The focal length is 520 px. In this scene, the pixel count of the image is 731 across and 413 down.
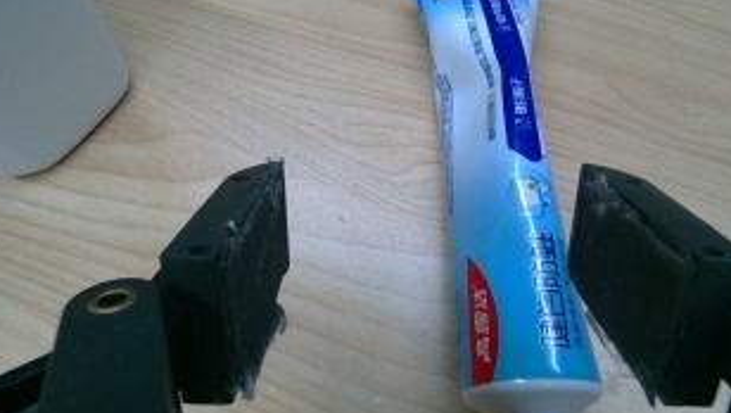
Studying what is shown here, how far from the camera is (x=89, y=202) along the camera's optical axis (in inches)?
7.95

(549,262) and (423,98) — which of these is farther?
(423,98)

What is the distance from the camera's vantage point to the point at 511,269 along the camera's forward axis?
141mm

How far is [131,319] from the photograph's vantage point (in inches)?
2.57

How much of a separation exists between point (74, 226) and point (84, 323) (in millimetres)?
153

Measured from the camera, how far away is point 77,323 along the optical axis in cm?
6.4

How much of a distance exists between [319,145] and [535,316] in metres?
0.11

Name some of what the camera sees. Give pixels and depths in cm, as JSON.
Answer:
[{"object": "blue-and-white toothpaste tube", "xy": [504, 207], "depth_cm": 15.0}]

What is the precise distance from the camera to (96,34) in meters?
0.20

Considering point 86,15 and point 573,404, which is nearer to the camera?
point 573,404

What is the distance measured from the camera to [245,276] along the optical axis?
0.08 m

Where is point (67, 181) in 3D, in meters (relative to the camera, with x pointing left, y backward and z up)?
(0.117, -0.207, 0.010)

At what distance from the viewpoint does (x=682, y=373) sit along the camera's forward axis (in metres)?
0.07

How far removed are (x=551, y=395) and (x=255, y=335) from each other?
82 millimetres

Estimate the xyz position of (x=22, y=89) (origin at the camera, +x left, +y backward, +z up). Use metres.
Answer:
(0.113, -0.173, 0.039)

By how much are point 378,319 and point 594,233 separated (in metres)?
0.10

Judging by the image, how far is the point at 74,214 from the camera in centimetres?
20.0

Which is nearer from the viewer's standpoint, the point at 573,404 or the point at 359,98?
the point at 573,404
